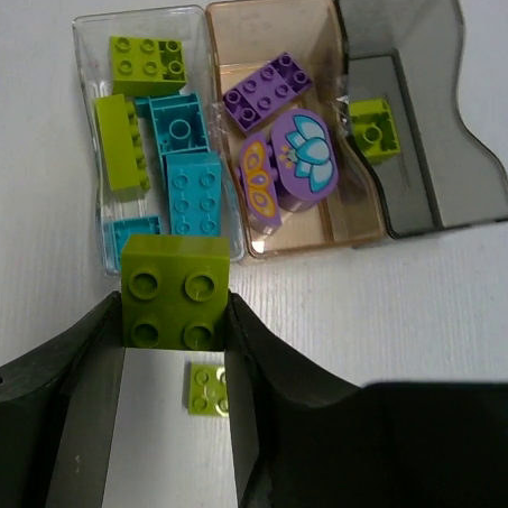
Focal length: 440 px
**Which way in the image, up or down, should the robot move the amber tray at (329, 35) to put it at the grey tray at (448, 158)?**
down

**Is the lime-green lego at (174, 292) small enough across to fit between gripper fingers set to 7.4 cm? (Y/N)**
Y

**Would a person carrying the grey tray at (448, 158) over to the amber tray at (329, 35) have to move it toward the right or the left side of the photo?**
left

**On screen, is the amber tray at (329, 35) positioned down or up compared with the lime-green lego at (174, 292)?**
up

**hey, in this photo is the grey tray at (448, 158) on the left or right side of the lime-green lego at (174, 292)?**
right

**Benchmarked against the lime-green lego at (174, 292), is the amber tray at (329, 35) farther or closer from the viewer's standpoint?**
farther

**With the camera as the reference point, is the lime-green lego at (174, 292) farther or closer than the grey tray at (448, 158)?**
closer

